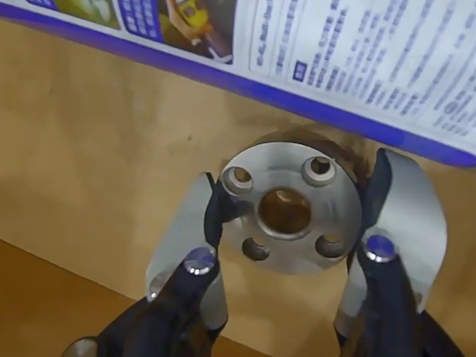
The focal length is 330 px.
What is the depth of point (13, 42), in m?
0.14
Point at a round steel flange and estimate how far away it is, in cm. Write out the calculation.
Pixel: (289, 215)
Opposite edges: (241, 209), (360, 204)
Span in the image = √((360 - 241)² + (209 - 204)²) = 119 px
Physical span ≈ 3.8 cm
Depth = focal length × physical span / span in the image = 330 × 3.8 / 119 = 10.5 cm
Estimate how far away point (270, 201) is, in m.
0.11
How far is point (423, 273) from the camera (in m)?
0.08
